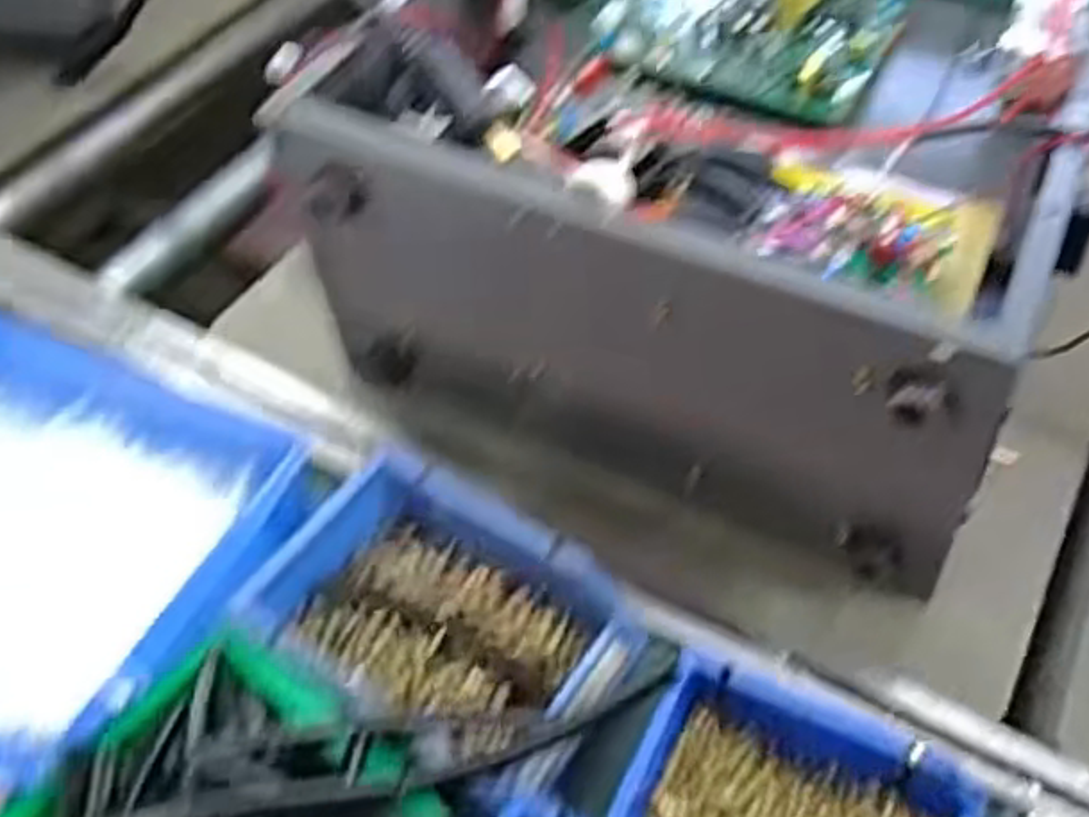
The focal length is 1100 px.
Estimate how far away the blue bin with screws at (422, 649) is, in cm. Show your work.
Endpoints: (223, 660), (676, 660)
Real span ≈ 23.5 cm
Apparent span = 676 − 223 = 453 px
Distance = focal length × real span / apparent span = 1100 × 23.5 / 453 = 57.1 cm
